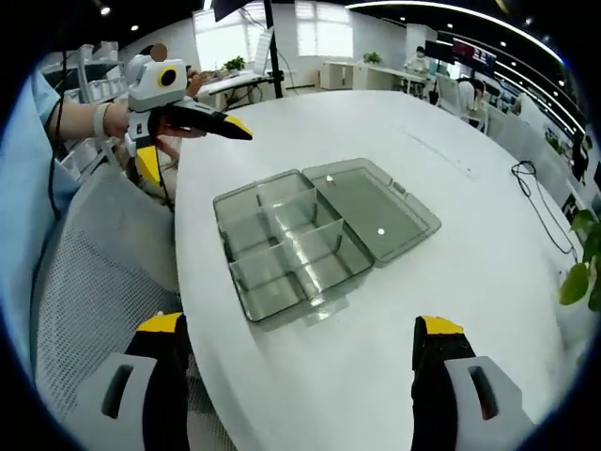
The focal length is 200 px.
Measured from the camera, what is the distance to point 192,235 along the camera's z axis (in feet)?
0.819

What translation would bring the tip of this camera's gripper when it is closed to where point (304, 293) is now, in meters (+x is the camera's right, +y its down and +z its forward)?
(-0.001, 0.002, 0.065)

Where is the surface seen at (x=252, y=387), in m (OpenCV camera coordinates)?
(-0.044, 0.141, 0.132)

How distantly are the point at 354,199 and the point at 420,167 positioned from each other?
0.207 meters

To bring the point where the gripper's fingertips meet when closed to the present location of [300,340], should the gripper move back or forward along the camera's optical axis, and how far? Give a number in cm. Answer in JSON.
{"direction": "forward", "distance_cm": 3.6}

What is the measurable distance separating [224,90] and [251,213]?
752mm

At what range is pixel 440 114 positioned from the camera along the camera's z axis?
634 mm

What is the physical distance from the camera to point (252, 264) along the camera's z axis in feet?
0.553

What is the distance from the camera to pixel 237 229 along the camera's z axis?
0.659ft

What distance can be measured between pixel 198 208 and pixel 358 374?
307 millimetres

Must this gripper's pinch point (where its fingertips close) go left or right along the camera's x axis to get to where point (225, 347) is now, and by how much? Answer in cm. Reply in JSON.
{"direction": "left", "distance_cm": 7.6}

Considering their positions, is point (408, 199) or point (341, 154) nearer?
point (408, 199)

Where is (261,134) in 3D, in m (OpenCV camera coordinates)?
(-0.097, -0.232, 0.441)

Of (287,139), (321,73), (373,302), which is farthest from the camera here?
(321,73)

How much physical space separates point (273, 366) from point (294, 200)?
167mm

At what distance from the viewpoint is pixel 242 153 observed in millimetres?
386

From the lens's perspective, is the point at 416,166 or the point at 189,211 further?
the point at 416,166

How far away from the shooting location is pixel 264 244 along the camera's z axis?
0.768ft

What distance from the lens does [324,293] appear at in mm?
149

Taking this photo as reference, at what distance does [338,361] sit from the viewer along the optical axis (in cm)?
14.6

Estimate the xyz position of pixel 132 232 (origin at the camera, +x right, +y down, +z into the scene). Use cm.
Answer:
(-23.3, 0.4, 20.2)

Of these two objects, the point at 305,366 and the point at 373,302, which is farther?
the point at 373,302

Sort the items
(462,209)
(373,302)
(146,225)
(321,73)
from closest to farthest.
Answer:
(373,302)
(146,225)
(462,209)
(321,73)

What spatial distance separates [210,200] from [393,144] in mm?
397

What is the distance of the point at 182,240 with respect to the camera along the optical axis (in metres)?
0.246

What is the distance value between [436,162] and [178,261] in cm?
50.6

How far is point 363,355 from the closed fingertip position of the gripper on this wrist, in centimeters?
7.6
